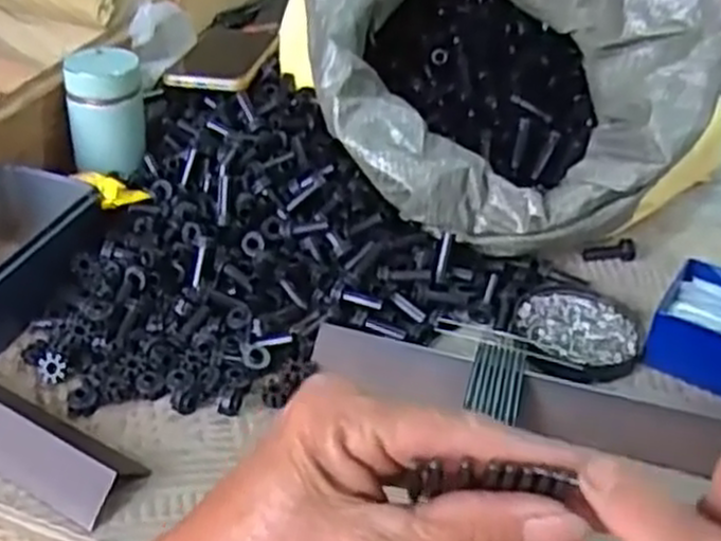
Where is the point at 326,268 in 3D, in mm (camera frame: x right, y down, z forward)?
(-25, -2, 600)

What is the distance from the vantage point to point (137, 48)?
2.605 ft

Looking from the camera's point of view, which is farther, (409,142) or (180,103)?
(180,103)

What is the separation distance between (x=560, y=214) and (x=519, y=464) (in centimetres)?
41.0

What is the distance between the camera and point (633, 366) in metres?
0.584

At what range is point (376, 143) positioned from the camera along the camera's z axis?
621mm

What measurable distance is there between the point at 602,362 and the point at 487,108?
11.38 inches

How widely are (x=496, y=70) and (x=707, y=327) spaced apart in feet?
1.032

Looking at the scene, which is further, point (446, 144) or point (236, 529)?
point (446, 144)

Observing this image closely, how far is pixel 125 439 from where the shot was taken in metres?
0.504

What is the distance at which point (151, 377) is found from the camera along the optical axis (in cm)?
53.0

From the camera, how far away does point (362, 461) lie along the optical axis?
0.736 ft

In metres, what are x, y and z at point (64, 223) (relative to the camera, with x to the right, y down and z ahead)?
(-0.222, -0.035, 0.593)

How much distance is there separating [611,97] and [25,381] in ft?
1.595

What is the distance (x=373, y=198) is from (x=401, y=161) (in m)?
0.038

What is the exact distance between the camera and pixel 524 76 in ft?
2.553

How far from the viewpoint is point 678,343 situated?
22.55 inches

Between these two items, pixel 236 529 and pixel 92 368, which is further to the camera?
pixel 92 368

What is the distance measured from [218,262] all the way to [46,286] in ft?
0.417

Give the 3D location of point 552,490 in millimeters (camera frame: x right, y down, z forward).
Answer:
(50, 58, 223)

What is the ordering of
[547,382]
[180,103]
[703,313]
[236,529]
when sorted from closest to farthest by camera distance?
[236,529]
[547,382]
[703,313]
[180,103]

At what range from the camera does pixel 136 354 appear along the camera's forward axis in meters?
0.541

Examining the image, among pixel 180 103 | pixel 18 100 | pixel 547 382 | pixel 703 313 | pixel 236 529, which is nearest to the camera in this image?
pixel 236 529
